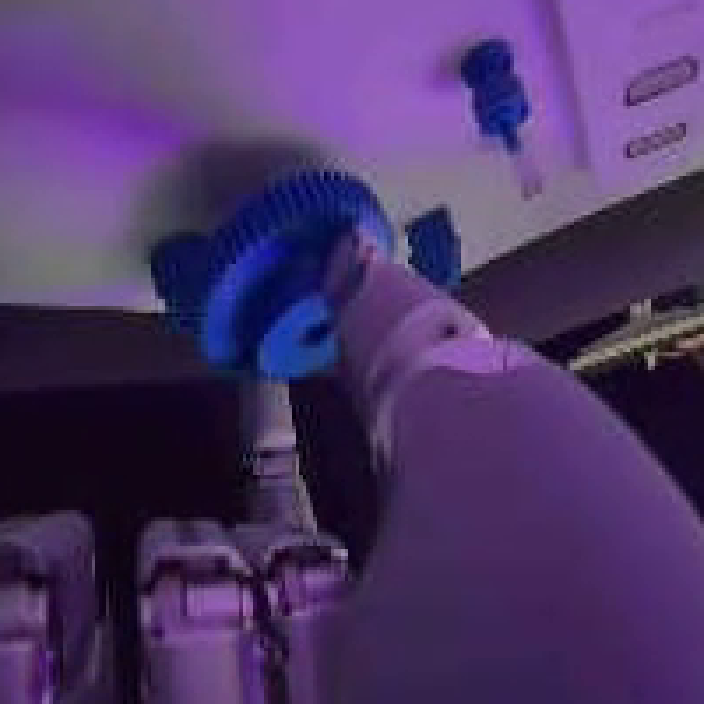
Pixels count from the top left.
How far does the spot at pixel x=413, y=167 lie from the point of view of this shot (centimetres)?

15.3 cm.

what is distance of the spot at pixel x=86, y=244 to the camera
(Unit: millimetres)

132 mm.

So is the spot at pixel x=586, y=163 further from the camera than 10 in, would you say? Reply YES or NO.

NO.

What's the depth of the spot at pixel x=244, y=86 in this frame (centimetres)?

10.2 cm.

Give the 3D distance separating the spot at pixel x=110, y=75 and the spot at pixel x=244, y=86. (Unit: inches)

1.1 in.

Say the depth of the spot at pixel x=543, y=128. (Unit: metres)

0.145 m.

